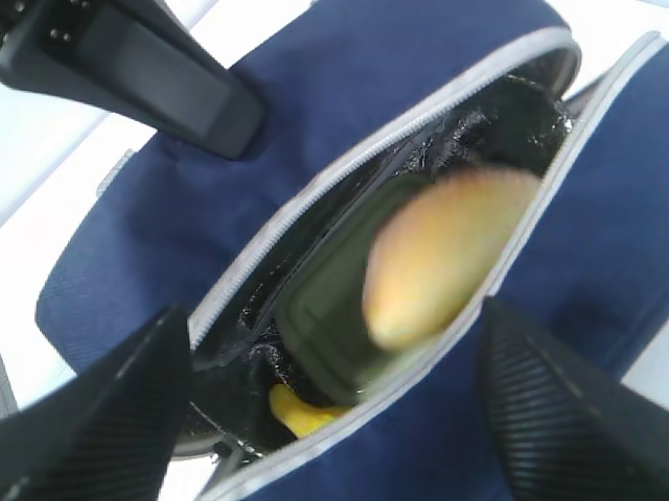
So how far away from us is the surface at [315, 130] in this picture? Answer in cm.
18.5 centimeters.

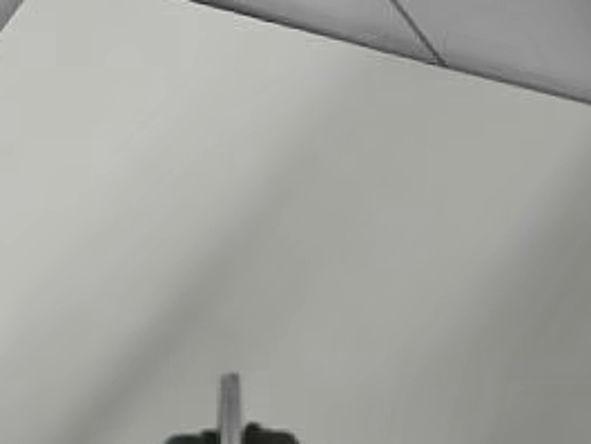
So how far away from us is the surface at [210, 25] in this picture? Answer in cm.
59.5 centimeters.

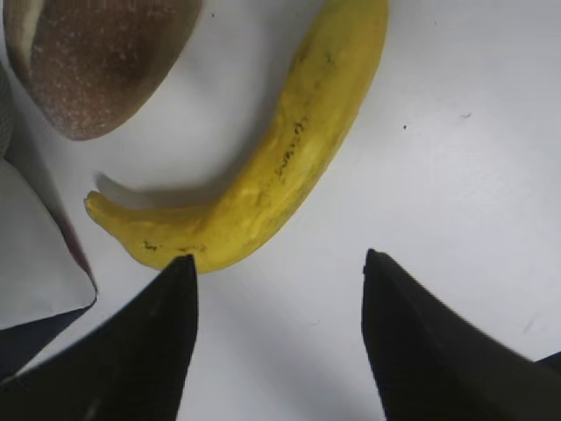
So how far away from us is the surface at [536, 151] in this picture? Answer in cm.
20.9 centimeters.

